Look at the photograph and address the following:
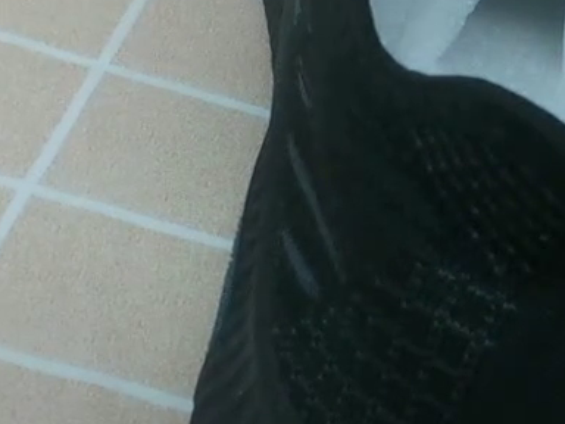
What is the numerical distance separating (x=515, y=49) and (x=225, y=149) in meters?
0.07

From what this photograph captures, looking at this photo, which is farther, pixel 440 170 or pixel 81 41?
pixel 81 41

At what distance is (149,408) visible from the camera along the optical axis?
23.8 centimetres

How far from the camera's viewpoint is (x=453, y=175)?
0.532ft

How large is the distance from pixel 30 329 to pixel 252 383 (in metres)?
0.06

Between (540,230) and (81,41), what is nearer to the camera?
(540,230)

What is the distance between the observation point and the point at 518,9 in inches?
9.74

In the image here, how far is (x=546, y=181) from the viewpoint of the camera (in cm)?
14.9

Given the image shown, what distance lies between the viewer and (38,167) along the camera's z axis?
0.903 feet

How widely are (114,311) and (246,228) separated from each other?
3.7 centimetres

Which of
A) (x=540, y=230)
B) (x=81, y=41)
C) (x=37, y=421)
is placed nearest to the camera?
(x=540, y=230)

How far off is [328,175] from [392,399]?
0.03 meters

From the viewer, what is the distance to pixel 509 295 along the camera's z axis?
16.3 cm

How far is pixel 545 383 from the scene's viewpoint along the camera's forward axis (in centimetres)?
16.7

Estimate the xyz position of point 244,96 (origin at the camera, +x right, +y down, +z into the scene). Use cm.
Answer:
(-0.8, -2.5, 29.7)

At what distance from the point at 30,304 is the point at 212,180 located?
0.05 meters

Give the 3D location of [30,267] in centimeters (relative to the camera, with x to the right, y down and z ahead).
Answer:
(-4.7, 1.1, 25.7)

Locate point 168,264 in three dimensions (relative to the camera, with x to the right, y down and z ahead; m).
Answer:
(-0.022, 0.010, 0.262)

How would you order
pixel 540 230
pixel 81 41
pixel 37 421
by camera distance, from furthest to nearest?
pixel 81 41, pixel 37 421, pixel 540 230

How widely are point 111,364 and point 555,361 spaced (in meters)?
0.10

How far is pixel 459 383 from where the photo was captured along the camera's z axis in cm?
17.3

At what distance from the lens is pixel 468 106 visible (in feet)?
0.52
